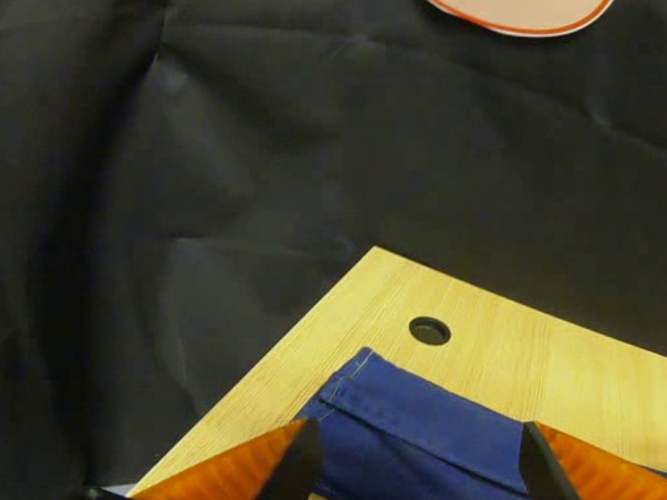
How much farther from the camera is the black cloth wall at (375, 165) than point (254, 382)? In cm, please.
About 13.5 centimetres further away.
